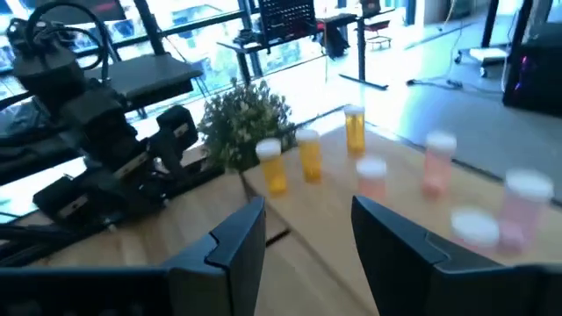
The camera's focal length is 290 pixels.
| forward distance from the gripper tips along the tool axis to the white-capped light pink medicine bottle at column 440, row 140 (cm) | 15.8 |
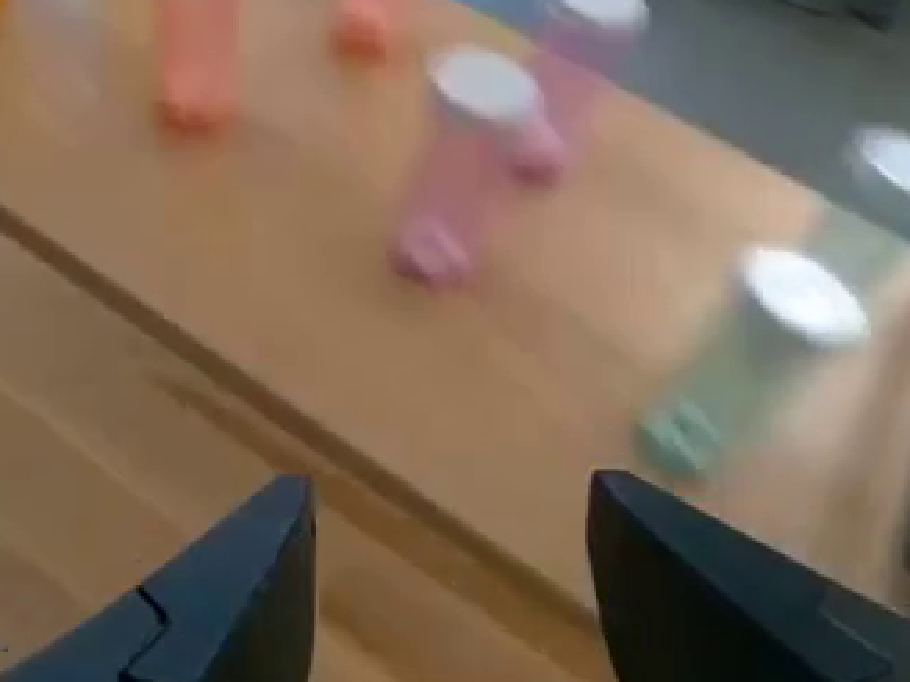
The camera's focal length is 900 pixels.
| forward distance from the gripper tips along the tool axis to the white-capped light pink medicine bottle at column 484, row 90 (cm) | 12.8 |
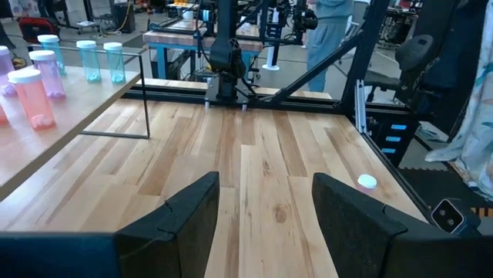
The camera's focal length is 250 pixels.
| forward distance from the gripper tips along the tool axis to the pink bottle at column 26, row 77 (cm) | 16.7 |
